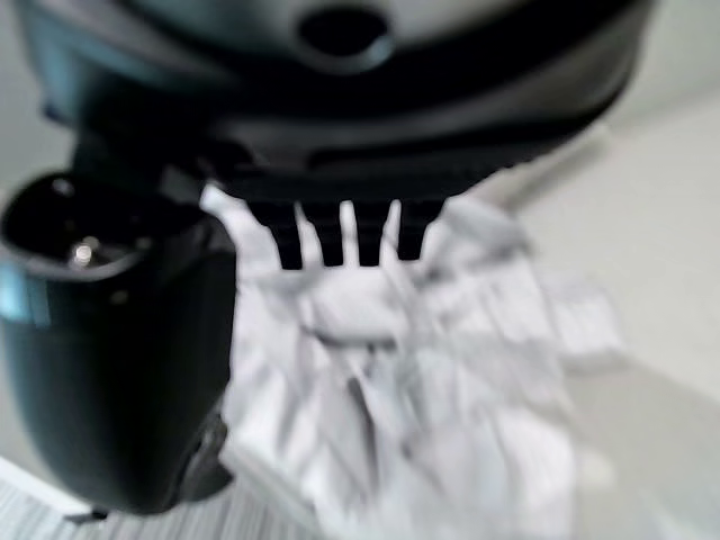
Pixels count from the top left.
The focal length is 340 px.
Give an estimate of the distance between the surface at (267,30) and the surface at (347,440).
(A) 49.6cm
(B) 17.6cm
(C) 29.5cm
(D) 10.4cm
(C)

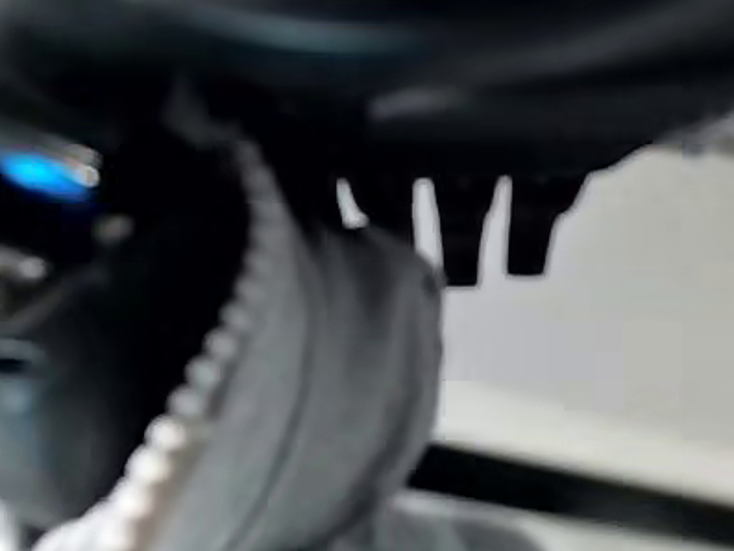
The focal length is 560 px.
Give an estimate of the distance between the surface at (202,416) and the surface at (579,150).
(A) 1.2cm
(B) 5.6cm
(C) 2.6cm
(B)

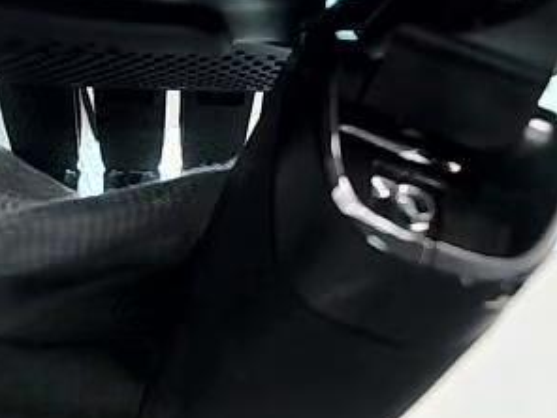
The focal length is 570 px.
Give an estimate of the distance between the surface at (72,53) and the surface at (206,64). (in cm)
1.8cm.

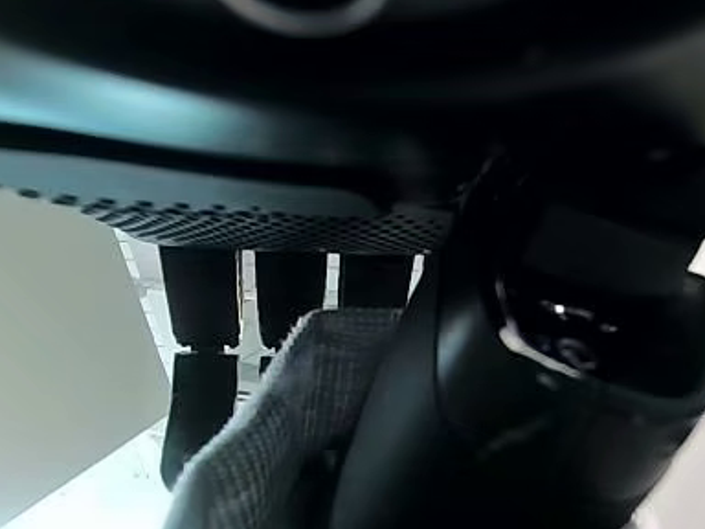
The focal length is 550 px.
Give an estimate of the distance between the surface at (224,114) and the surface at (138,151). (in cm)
1.2cm.

